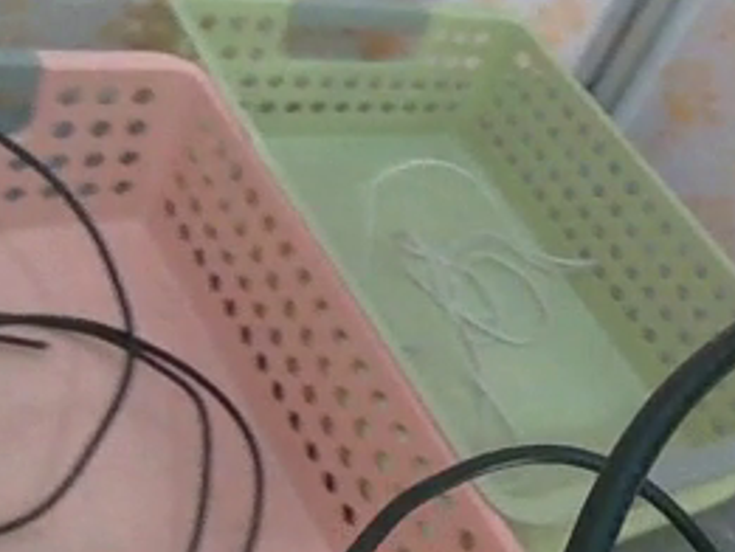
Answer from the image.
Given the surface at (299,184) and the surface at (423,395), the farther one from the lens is the surface at (299,184).
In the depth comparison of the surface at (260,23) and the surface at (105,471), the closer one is the surface at (105,471).
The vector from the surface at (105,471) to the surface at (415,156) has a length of 10.9 inches.
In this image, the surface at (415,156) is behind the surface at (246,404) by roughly 6.6 inches.
